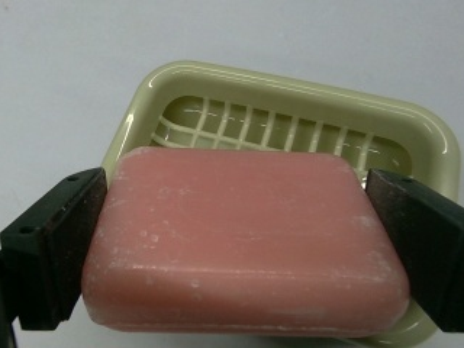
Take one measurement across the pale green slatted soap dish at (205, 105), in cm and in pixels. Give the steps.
Real size ≈ 12.1 cm
Opposite edges: (125, 117), (455, 139)
Apparent size = √((455 - 125)² + (139 - 117)²) = 331 px
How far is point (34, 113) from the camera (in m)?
0.176
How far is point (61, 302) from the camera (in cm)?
6.9
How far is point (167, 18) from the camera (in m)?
0.189
